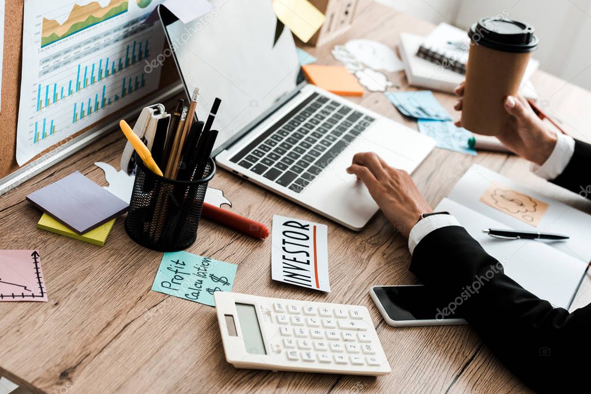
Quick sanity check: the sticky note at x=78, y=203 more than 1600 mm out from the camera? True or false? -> False.
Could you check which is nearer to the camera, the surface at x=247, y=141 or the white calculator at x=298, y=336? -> The white calculator at x=298, y=336.
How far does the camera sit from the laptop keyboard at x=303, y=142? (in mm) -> 1184 mm.
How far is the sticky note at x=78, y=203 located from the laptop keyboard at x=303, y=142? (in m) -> 0.325 m.
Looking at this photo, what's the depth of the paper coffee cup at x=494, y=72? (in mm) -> 1128 mm.
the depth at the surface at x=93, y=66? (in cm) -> 105.1 cm.
